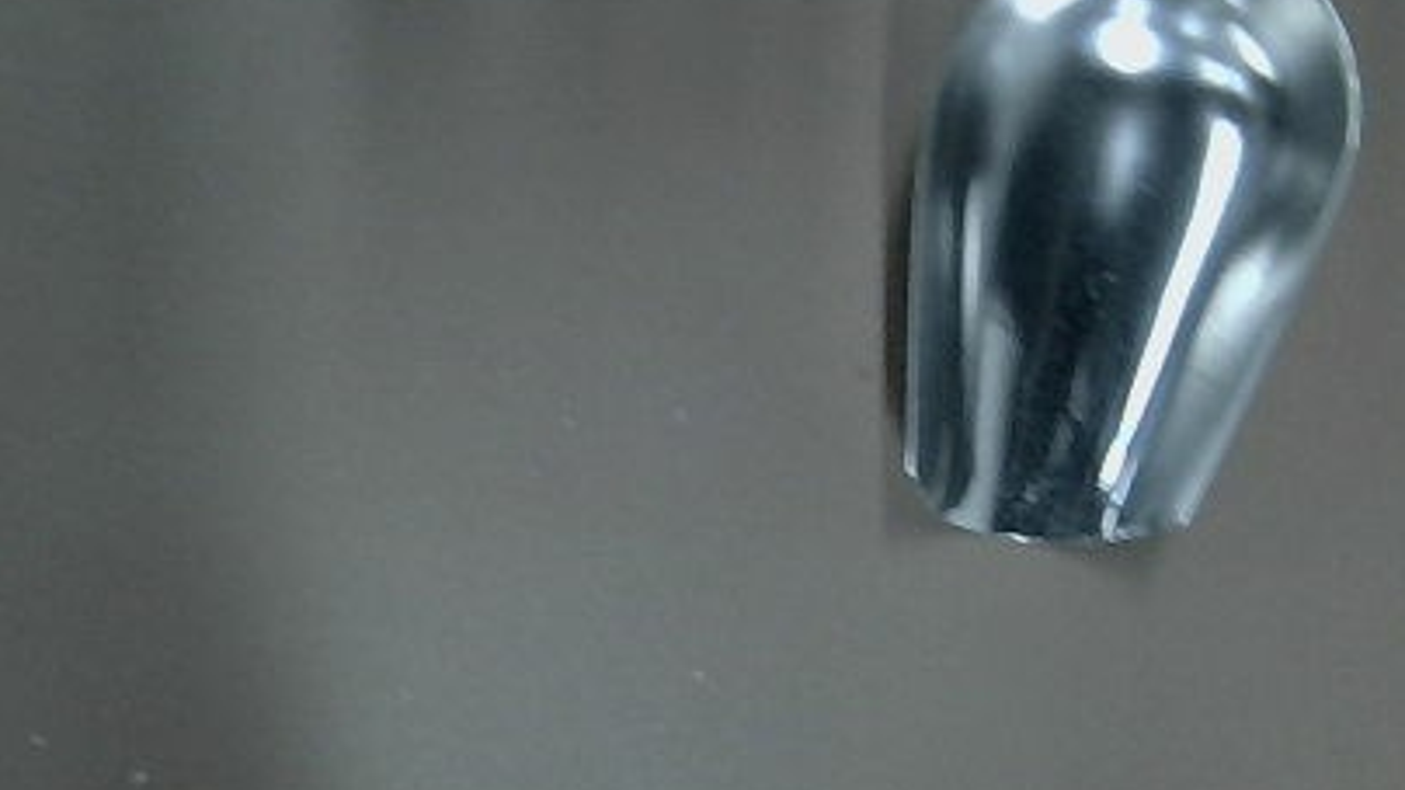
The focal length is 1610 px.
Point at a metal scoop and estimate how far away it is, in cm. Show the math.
Location: (1145, 109)
Edges: (980, 12), (1355, 128)
Apparent size = √((1355 - 980)² + (128 - 12)²) = 393 px
Actual size ≈ 8.8 cm
Distance = focal length × actual size / apparent size = 1610 × 8.8 / 393 = 36.1 cm
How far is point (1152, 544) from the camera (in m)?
0.398
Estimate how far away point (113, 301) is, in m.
0.369
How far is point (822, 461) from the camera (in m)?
0.389
